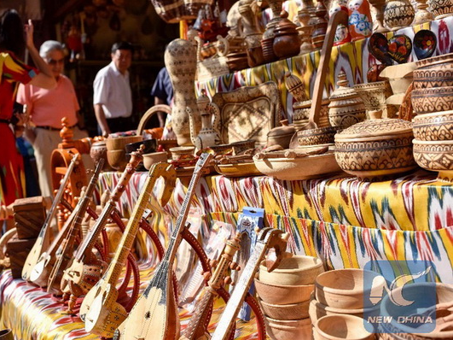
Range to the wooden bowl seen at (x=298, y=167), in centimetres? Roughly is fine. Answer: 208 cm.
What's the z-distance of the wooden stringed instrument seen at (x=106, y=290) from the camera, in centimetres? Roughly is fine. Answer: 217 cm.
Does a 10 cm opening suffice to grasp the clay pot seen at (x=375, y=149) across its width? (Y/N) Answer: N.
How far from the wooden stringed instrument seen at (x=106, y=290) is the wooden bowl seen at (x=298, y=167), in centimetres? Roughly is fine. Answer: 62 cm.
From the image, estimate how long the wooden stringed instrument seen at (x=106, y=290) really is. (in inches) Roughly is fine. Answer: 20 in.
